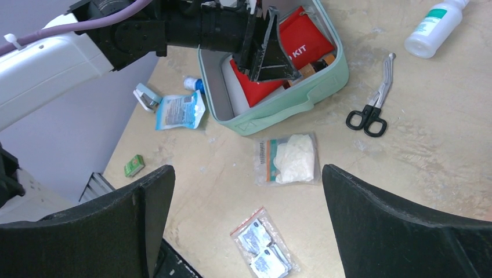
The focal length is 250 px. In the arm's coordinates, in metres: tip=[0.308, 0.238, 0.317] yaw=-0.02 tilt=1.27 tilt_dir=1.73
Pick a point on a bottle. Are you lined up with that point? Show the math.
Bottle: at (443, 18)
Where the gripper would land, going straight down: (344, 206)
Error right in the image ≈ 0.175 m
Error up in the image ≈ 0.251 m
Image right, in the arm's axes = (cos(yaw), sin(yaw)) = (cos(-0.02), sin(-0.02)) = (1.000, -0.020)
Image up, in the arm's axes = (-sin(yaw), cos(yaw)) = (0.020, 1.000)
Move = error right · image right + error up · image up = 0.175 · (1.000, -0.020) + 0.251 · (0.020, 1.000) = (0.180, 0.247) m
Target = tip + move = (0.308, 0.238) + (0.180, 0.247) = (0.488, 0.485) m
Length of the move = √(0.180² + 0.247²) = 0.306 m
Lined up (within 0.02 m)? 0.306 ≥ 0.02, so no
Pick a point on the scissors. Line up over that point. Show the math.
Scissors: at (369, 114)
Where the gripper would land, going straight down: (344, 206)
Error right in the image ≈ 0.058 m
Error up in the image ≈ 0.144 m
Image right, in the arm's axes = (cos(yaw), sin(yaw)) = (cos(-0.02), sin(-0.02)) = (1.000, -0.020)
Image up, in the arm's axes = (-sin(yaw), cos(yaw)) = (0.020, 1.000)
Move = error right · image right + error up · image up = 0.058 · (1.000, -0.020) + 0.144 · (0.020, 1.000) = (0.061, 0.143) m
Target = tip + move = (0.308, 0.238) + (0.061, 0.143) = (0.369, 0.381) m
Length of the move = √(0.061² + 0.143²) = 0.155 m
Lined up before the move (within 0.02 m)? 0.155 ≥ 0.02, so no
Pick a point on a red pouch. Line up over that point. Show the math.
Red pouch: at (306, 44)
Where the gripper would land, going straight down: (344, 206)
Error right in the image ≈ -0.027 m
Error up in the image ≈ 0.294 m
Image right, in the arm's axes = (cos(yaw), sin(yaw)) = (cos(-0.02), sin(-0.02)) = (1.000, -0.020)
Image up, in the arm's axes = (-sin(yaw), cos(yaw)) = (0.020, 1.000)
Move = error right · image right + error up · image up = -0.027 · (1.000, -0.020) + 0.294 · (0.020, 1.000) = (-0.021, 0.295) m
Target = tip + move = (0.308, 0.238) + (-0.021, 0.295) = (0.287, 0.533) m
Length of the move = √((-0.021)² + 0.295²) = 0.296 m
Lined up before the move (within 0.02 m)? 0.296 ≥ 0.02, so no
